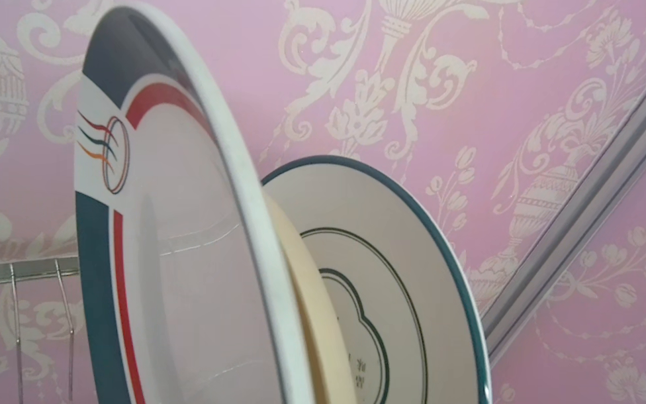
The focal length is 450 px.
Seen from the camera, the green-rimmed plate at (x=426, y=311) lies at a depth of 199 mm.
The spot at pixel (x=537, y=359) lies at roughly 592 mm from the camera.
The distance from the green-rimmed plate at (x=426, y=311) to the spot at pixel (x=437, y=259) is 27 mm.
